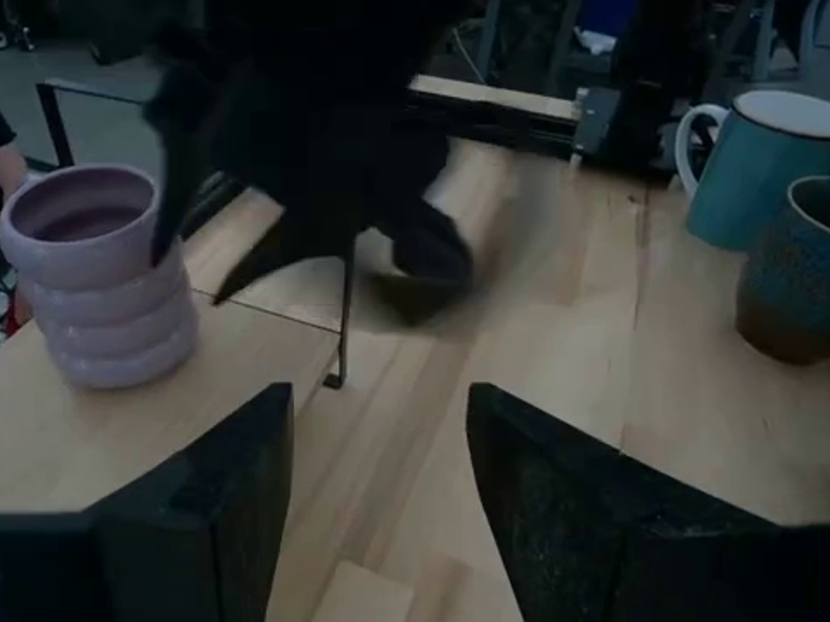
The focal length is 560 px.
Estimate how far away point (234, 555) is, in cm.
6.5
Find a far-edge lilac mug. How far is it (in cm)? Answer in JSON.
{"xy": [101, 275], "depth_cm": 27.0}
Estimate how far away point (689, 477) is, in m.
0.344
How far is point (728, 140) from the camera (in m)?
0.482
